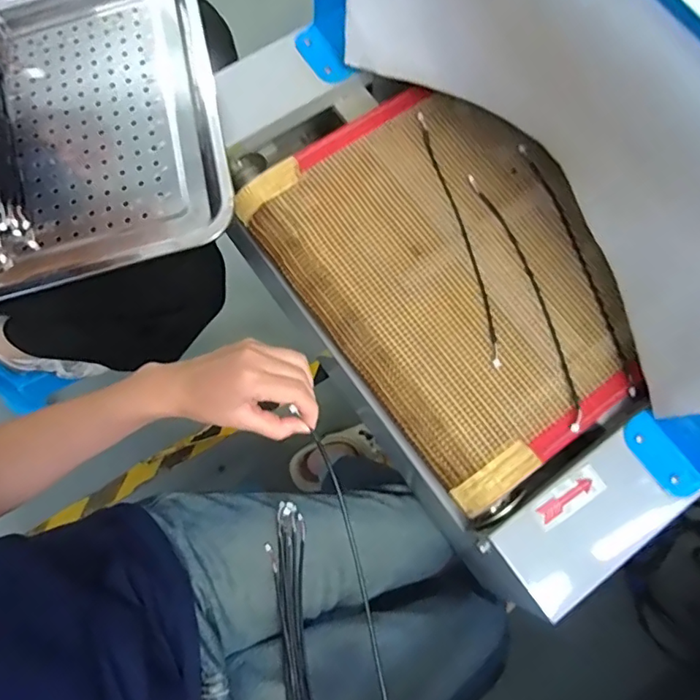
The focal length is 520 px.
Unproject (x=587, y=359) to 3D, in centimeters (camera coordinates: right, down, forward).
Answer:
(23.0, 0.9, 51.1)

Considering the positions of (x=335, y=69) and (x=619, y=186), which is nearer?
(x=619, y=186)

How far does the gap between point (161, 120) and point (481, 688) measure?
0.692m

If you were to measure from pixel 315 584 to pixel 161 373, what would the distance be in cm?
29.1

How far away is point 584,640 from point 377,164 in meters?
0.960

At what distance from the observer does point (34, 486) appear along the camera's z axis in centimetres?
39.2

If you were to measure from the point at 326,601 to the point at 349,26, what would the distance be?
0.586 metres

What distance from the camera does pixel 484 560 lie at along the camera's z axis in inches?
23.86

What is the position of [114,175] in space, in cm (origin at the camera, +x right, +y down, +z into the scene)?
(-23.9, -17.7, 52.6)

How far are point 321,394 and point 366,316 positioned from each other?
23.68 inches

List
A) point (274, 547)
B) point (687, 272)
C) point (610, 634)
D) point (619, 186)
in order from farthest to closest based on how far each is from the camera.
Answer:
point (610, 634) → point (274, 547) → point (619, 186) → point (687, 272)

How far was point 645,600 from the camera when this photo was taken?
0.975 metres

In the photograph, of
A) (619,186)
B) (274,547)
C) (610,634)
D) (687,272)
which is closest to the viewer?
(687,272)

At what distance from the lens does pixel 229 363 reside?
37.9 cm

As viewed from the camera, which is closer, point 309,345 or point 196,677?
point 196,677

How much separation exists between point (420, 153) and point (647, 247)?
0.796ft

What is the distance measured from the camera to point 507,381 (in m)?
0.497

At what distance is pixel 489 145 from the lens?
56.7 centimetres

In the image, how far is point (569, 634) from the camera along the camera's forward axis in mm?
1005

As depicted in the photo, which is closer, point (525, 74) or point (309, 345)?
point (525, 74)

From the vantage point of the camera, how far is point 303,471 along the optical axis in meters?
0.946

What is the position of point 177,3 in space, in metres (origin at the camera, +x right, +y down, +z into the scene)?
(-0.187, -0.376, 0.568)

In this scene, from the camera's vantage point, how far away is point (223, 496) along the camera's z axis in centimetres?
56.1
